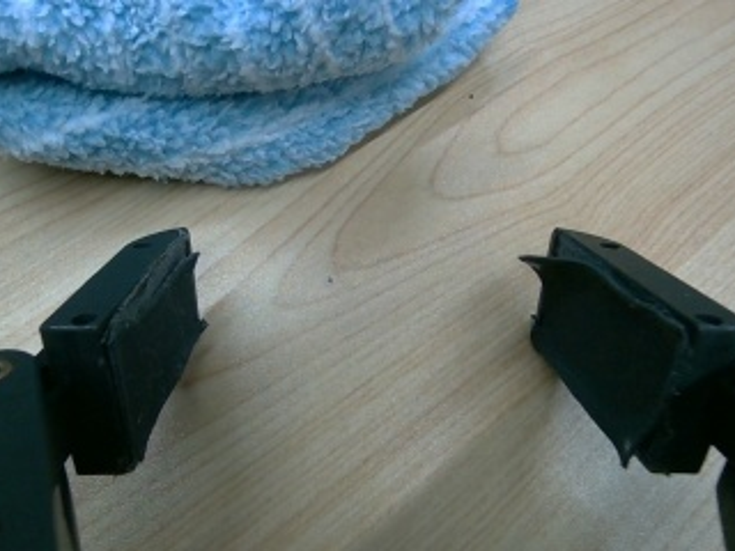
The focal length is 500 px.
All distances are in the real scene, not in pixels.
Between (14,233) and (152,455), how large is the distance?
6.0cm

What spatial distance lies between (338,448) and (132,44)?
0.085 m

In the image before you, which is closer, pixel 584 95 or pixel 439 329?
pixel 439 329

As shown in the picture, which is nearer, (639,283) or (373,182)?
(639,283)

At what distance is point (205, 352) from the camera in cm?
9.7

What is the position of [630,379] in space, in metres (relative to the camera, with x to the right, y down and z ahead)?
(0.037, 0.015, 0.073)

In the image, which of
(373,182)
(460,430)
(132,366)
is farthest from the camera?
(373,182)

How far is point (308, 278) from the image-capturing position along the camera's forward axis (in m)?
0.105

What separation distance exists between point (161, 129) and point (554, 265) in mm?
82

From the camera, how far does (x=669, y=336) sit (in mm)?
66

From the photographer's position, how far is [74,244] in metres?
0.105

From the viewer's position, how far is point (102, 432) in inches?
2.46

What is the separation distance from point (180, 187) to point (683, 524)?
4.70 inches

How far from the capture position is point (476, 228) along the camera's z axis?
0.113 metres

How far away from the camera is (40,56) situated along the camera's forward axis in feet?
0.291

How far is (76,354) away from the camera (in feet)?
0.192

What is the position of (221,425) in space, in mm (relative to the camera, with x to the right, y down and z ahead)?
(-27, 28, 91)
